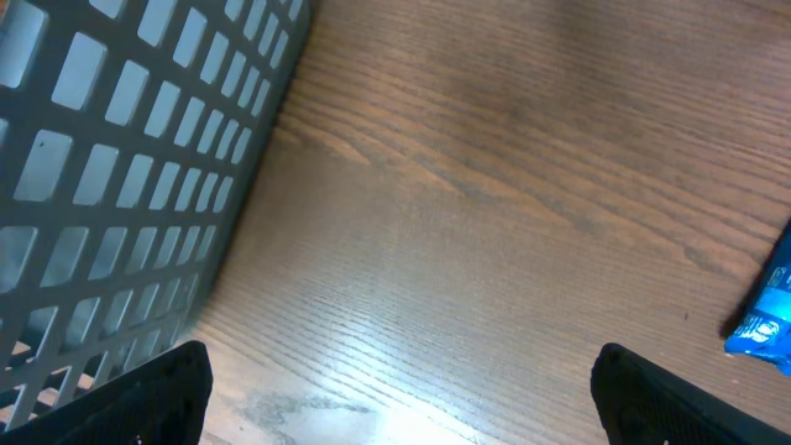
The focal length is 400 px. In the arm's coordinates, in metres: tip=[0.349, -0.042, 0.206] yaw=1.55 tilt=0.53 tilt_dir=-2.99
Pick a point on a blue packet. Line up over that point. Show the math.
Blue packet: at (759, 340)
Where the gripper would land: (425, 285)
Gap right in the picture ≈ 0.224 m
Gap up in the picture ≈ -0.031 m
Picture right, in the arm's axes = (cos(yaw), sin(yaw)) = (cos(1.55), sin(1.55)) = (0.021, 1.000)
Picture up, in the arm's axes = (-sin(yaw), cos(yaw)) = (-1.000, 0.021)
Move = gap right × picture right + gap up × picture up = 0.224 × (0.021, 1.000) + (-0.031) × (-1.000, 0.021) = (0.036, 0.223) m
Target = tip + move = (0.349, -0.042) + (0.036, 0.223) = (0.385, 0.181) m
Distance to move = √(0.036² + 0.223²) = 0.226 m
Lined up before the move (within 0.02 m)? 0.226 ≥ 0.02, so no
